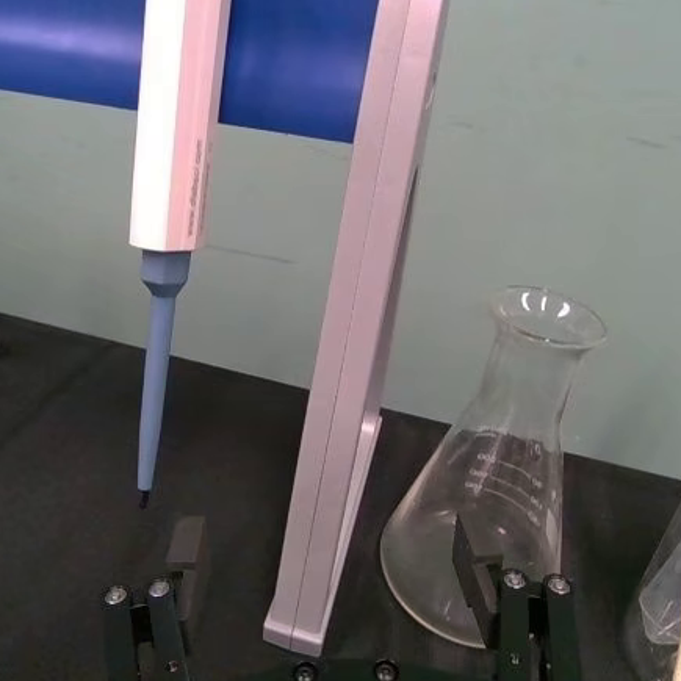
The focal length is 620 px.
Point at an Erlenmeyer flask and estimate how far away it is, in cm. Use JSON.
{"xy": [495, 470], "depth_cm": 23.7}
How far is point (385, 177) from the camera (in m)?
0.209
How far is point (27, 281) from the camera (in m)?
0.840
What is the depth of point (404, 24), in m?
0.199
